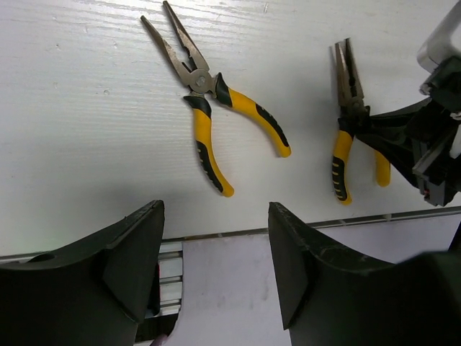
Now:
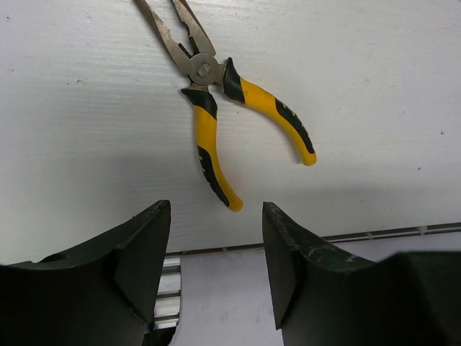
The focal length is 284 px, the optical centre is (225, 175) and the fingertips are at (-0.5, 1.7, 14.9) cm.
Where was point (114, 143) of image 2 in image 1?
[130, 140]
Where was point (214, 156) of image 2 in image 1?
[210, 149]
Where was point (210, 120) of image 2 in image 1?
[206, 119]
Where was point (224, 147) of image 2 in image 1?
[217, 144]
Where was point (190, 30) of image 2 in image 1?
[190, 52]
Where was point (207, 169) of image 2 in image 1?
[205, 159]
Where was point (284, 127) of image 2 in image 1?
[263, 126]
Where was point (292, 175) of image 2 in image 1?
[272, 166]
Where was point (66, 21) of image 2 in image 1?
[99, 47]
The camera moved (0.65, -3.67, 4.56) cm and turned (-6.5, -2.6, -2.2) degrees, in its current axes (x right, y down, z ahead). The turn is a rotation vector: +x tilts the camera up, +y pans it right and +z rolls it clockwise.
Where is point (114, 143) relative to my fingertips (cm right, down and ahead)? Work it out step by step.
Same point in image 1: (130, 140)
Lens distortion: small
With the camera's turn undone = (130, 140) rotated by (6.5, 2.6, 2.2) degrees = (144, 104)
Parallax in y = 104 - 143 = -39 px
Pixels from centre = 104 - 175 = -71 px
Depth = (focal length × move down - pixels from centre × move ahead) / parallax = (284 × (-3.67) - (-71) × 4.56) / (-39) = (-1042.28 - (-323.76)) / (-39) = -718.52 / (-39) = 18.4 cm
Right of the camera = (x - centre x) × depth / focal length = (114 - 225) × 18.4 / 284 = -7.2 cm
Down from the camera = (y - centre y) × depth / focal length = (143 - 175) × 18.4 / 284 = -2.1 cm
Offset = (right, down, depth) - fingertips = (-7.2, -2.1, 18.4) - (-0.5, 1.7, 14.9) = (-6.7, -3.8, 3.5) cm
Would closing now pinch that exact spot? no
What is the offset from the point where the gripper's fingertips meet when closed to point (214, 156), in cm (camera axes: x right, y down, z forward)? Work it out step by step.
Same point in image 1: (210, 149)
Lens distortion: small
With the camera's turn undone = (210, 149) rotated by (6.5, 2.6, 2.2) degrees = (224, 116)
Parallax in y = 116 - 156 = -40 px
Pixels from centre = 116 - 175 = -59 px
Depth = (focal length × move down - pixels from centre × move ahead) / parallax = (284 × (-3.67) - (-59) × 4.56) / (-40) = (-1042.28 - (-269.04)) / (-40) = -773.24 / (-40) = 19.3 cm
Right of the camera = (x - centre x) × depth / focal length = (214 - 225) × 19.3 / 284 = -0.7 cm
Down from the camera = (y - centre y) × depth / focal length = (156 - 175) × 19.3 / 284 = -1.3 cm
Offset = (right, down, depth) - fingertips = (-0.7, -1.3, 19.3) - (-0.5, 1.7, 14.9) = (-0.2, -3.0, 4.4) cm
Would closing now pinch that exact spot? no
